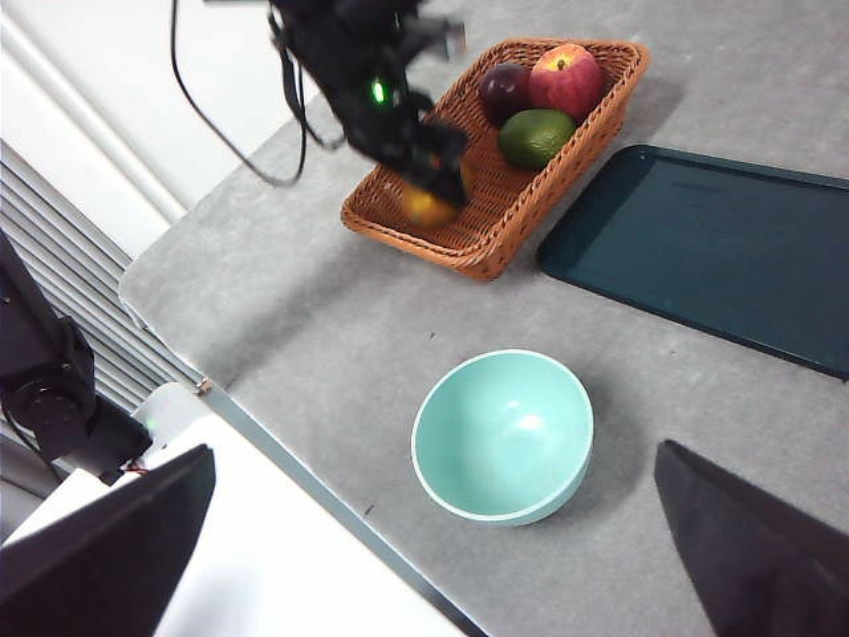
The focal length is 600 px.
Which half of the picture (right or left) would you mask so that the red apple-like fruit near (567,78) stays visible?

left

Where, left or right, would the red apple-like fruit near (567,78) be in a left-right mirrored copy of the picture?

left

